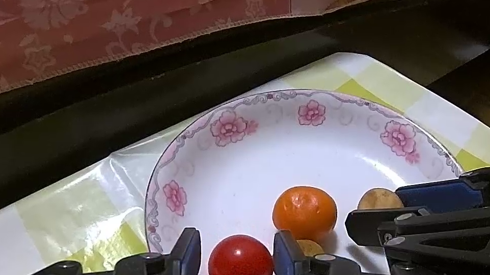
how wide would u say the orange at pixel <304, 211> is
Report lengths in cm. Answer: 3.3 centimeters
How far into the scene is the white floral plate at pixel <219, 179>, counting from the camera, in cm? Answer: 22.8 centimeters
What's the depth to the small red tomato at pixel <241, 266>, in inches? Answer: 6.3 inches
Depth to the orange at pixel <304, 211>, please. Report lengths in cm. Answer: 18.4 centimeters
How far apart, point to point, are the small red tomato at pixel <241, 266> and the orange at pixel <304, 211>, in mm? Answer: 45 millimeters
